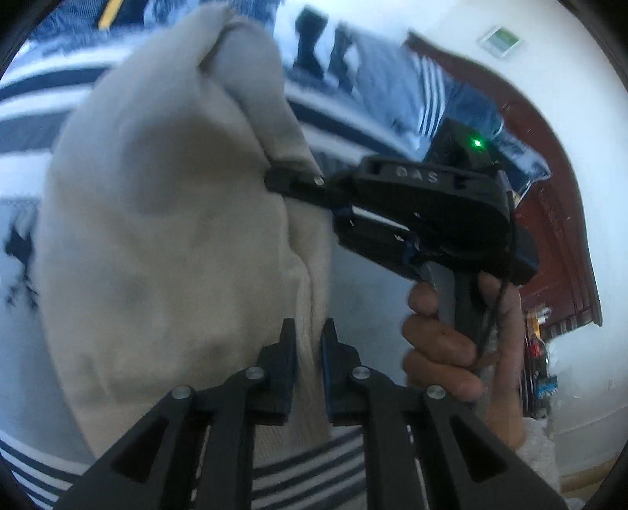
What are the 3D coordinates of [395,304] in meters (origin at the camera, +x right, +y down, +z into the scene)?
(0.119, 0.059, 0.323)

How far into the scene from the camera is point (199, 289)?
127 millimetres

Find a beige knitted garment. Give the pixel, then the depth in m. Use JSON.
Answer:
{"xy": [165, 219], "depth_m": 0.123}

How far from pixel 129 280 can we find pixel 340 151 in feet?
1.37

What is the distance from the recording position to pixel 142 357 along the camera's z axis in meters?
0.10

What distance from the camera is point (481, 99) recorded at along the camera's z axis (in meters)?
0.48

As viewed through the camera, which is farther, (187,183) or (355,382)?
(187,183)

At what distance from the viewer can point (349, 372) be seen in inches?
3.33

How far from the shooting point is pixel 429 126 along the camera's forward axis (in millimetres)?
618

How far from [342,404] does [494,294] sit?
91 millimetres

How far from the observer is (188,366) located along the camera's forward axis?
10.8cm

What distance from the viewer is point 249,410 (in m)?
0.07

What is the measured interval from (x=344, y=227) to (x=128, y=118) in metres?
0.17

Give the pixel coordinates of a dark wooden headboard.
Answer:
(557, 219)

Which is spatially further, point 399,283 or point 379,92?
point 379,92

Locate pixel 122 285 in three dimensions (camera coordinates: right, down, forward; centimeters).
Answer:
(-9.8, 1.1, 9.7)

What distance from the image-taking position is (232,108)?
0.14 metres

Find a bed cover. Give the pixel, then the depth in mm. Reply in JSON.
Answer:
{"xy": [345, 125], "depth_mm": 492}

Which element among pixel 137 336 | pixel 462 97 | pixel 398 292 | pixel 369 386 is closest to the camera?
pixel 369 386

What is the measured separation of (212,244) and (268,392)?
9.6 centimetres
